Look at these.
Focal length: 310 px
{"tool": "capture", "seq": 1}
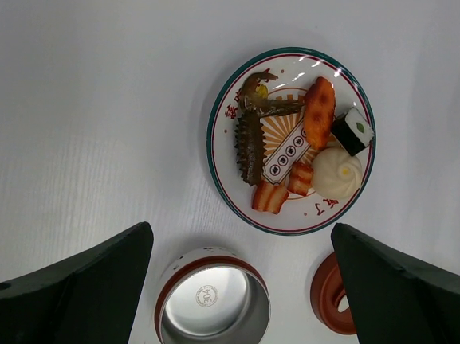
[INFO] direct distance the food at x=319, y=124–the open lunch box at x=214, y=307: 232 millimetres.
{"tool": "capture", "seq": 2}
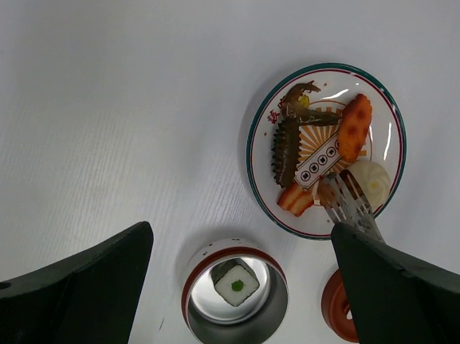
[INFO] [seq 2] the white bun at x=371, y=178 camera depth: 347 millimetres.
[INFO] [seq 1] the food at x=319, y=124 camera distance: 334 millimetres.
